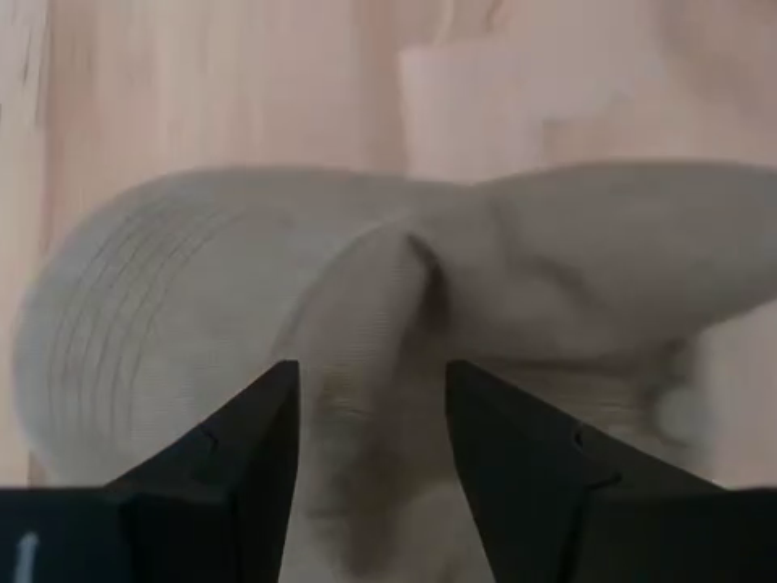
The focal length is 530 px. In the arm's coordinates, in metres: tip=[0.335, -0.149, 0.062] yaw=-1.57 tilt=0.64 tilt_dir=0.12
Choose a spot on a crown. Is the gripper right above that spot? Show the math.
Crown: pixel (371, 324)
Going straight down, the gripper lands at: (377, 393)
Error right in the image ≈ -0.001 m
Error up in the image ≈ 0.015 m
Image right, in the arm's axes = (cos(yaw), sin(yaw)) = (cos(-1.57), sin(-1.57)) = (0.001, -1.000)
Image up, in the arm's axes = (-sin(yaw), cos(yaw)) = (1.000, 0.001)
Move = error right × image right + error up × image up = -0.001 × (0.001, -1.000) + 0.015 × (1.000, 0.001) = (0.015, 0.001) m
New position = tip + move = (0.335, -0.149) + (0.015, 0.001) = (0.350, -0.148) m
Distance to move = √(0.015² + 0.001²) = 0.015 m
Lined up (within 0.02 m)? 0.015 < 0.02, so yes
